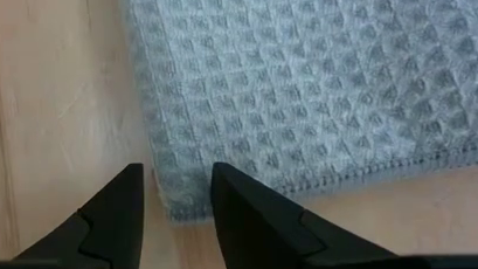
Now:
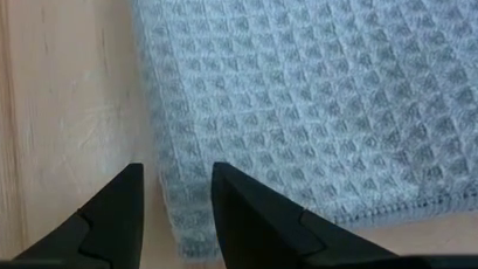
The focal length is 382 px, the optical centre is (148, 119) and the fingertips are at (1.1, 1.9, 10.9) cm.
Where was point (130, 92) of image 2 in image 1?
[116, 54]
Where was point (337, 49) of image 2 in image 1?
[331, 3]
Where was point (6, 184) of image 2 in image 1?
out of view
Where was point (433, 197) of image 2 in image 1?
[430, 152]
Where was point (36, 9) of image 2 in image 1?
out of view
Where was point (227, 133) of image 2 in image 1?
[216, 94]
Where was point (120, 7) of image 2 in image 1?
out of view
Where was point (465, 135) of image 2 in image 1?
[465, 87]
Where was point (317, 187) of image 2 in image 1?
[307, 148]
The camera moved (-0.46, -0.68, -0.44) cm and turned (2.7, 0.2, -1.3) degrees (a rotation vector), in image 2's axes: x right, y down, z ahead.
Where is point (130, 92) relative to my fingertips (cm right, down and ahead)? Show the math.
Same point in image 1: (116, 54)
Lens distortion: small
Corrected for the turn = (116, 54) rotated by (-2.7, -0.2, 1.3) degrees = (116, 72)
Disparity in y = 72 − 92 = -20 px
Pixels from centre = 72 − 119 = -47 px
Depth = (focal length × move down − pixels from centre × move ahead) / disparity = (382 × (-0.68) − (-47) × (-0.44)) / (-20) = (-259.76 − 20.68) / (-20) = -280.44 / (-20) = 14.0 cm
Right of the camera = (x − centre x) × depth / focal length = (130 − 148) × 14.0 / 382 = -0.7 cm
Down from the camera = (y − centre y) × depth / focal length = (92 − 119) × 14.0 / 382 = -1.0 cm
From the fingertips = (right, down, depth) − fingertips = (-0.7, -1.0, 14.0) − (1.1, 1.9, 10.9) = (-1.8, -2.9, 3.1) cm
Is that point where the fingertips would close? no
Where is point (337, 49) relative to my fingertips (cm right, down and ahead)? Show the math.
Same point in image 1: (331, 3)
Lens distortion: small
Corrected for the turn = (331, 3) rotated by (-2.7, -0.2, 1.3) degrees = (329, 27)
Disparity in y = 27 − 49 = -22 px
Pixels from centre = 27 − 119 = -92 px
Depth = (focal length × move down − pixels from centre × move ahead) / disparity = (382 × (-0.68) − (-92) × (-0.44)) / (-22) = (-259.76 − 40.48) / (-22) = -300.24 / (-22) = 13.6 cm
Right of the camera = (x − centre x) × depth / focal length = (337 − 148) × 13.6 / 382 = 6.7 cm
Down from the camera = (y − centre y) × depth / focal length = (49 − 119) × 13.6 / 382 = -2.5 cm
From the fingertips = (right, down, depth) − fingertips = (6.7, -2.5, 13.6) − (1.1, 1.9, 10.9) = (5.6, -4.4, 2.7) cm
Is that point where the fingertips would close? no
